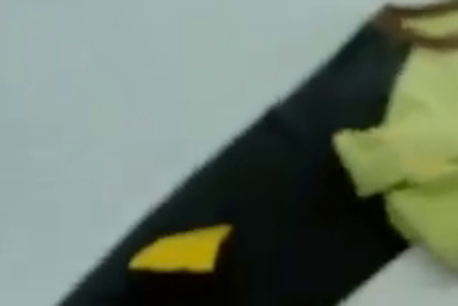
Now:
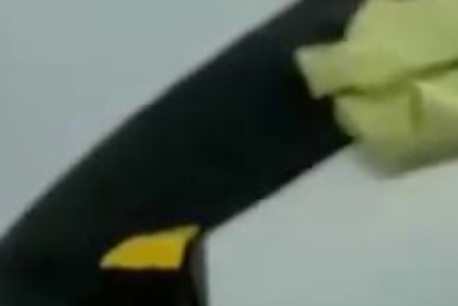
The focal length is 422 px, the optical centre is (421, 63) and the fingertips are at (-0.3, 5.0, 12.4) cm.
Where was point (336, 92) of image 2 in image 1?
[387, 187]
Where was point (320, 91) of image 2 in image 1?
[368, 188]
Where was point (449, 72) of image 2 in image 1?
out of view
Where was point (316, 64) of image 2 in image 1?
[360, 153]
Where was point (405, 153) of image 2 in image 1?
out of view
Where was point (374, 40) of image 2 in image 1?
[422, 113]
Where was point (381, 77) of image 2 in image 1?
[436, 163]
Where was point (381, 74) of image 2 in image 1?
[436, 158]
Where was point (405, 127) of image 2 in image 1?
out of view
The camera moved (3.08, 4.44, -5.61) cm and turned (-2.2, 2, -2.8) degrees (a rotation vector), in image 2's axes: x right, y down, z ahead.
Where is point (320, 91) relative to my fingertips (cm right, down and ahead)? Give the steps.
Match in image 1: (368, 188)
Lens distortion: small
Without the rotation = (368, 188) rotated by (2.2, -2, 2.8) degrees = (348, 168)
Shift in y = 168 - 91 = 77 px
Pixels from centre = 168 - 63 = 105 px
Depth = (focal length · move down - pixels from centre · move ahead) / shift = (422 · 4.44 - 105 · (-5.61)) / 77 = (1873.68 - (-589.05)) / 77 = 2462.73 / 77 = 32.0 cm
Right of the camera ≈ -7.8 cm
Down from the camera ≈ 2.2 cm
From the fingertips = (right, down, depth) - fingertips = (-7.8, 2.2, 32.0) - (-0.3, 5.0, 12.4) = (-7.5, -2.8, 19.6) cm
Would closing now pinch that exact spot? no
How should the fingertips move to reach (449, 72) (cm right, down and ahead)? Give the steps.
Match in image 1: out of view, so can't triangulate
Depth ≈ 36.1 cm
Right of the camera = (x - centre x) · depth / focal length = (449 - 421) · 36.1 / 422 = 2.4 cm
Down from the camera = (y - centre y) · depth / focal length = (72 - 63) · 36.1 / 422 = 0.8 cm
From the fingertips = (right, down, depth) - fingertips = (2.4, 0.8, 36.1) - (-0.3, 5.0, 12.4) = (2.7, -4.2, 23.7) cm
Would closing now pinch that exact spot? no
